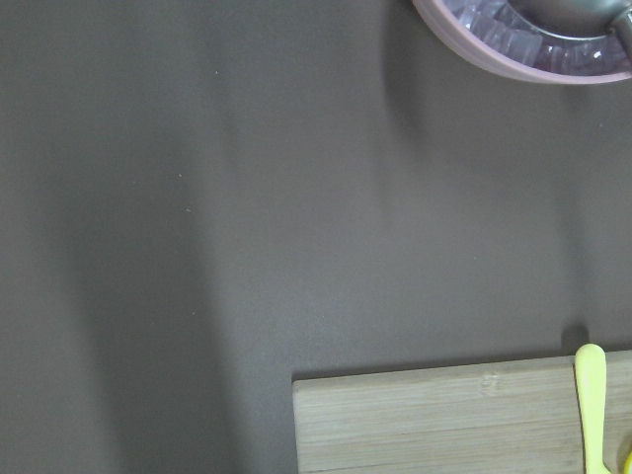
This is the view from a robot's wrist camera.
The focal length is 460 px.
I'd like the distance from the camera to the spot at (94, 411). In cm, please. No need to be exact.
around 34 centimeters
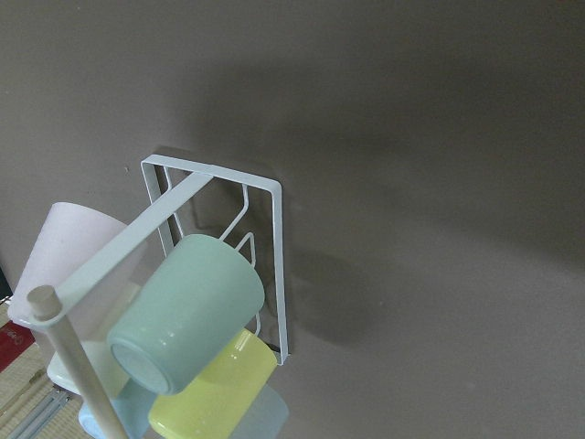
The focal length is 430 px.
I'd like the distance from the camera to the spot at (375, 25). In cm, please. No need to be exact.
around 25 centimeters
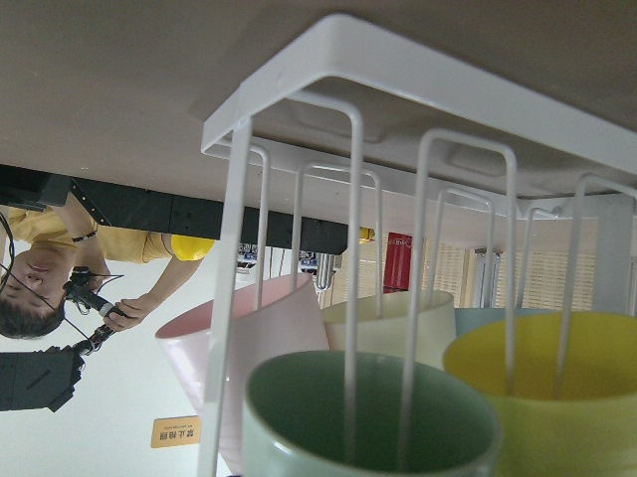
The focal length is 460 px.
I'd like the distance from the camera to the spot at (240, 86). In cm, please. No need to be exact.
around 16 centimeters
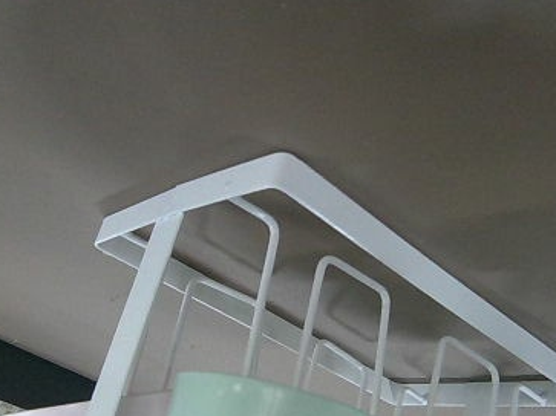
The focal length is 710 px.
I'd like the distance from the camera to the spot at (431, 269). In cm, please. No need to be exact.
around 28 centimeters
